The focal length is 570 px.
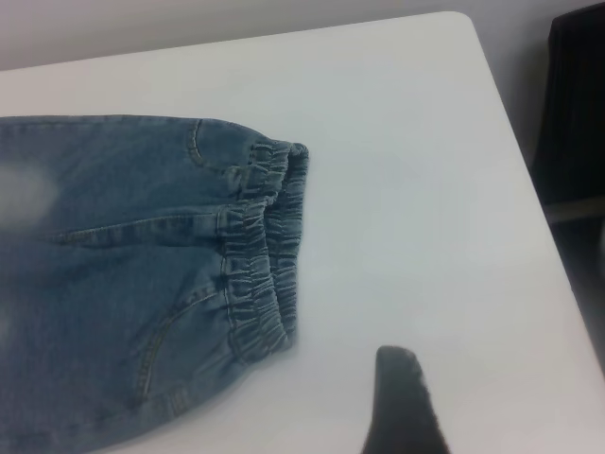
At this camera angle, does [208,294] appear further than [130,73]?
No

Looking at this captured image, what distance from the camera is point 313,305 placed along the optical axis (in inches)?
18.36

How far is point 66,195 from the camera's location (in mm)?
572

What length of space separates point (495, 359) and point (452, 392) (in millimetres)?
42

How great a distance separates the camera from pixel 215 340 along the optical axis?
44.7 cm

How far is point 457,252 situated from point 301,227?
0.443 ft

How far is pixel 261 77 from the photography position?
668 millimetres

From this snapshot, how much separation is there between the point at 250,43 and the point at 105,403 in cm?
47.4

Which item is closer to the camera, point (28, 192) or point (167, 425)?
point (167, 425)

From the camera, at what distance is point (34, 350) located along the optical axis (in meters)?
0.468

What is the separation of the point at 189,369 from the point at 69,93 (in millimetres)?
432

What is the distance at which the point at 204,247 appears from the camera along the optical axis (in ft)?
1.661

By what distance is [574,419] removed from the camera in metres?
0.389

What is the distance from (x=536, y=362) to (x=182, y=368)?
259mm

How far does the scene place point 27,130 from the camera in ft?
2.121

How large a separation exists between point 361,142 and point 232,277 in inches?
7.82

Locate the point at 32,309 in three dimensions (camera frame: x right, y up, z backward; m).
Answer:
(-0.224, -0.066, -0.492)

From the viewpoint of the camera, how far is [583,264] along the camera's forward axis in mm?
827

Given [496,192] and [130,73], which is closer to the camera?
[496,192]

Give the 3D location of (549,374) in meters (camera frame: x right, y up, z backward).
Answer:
(0.178, -0.100, -0.409)

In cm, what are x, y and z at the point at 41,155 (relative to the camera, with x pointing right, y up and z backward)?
(-27.3, 8.2, -61.8)
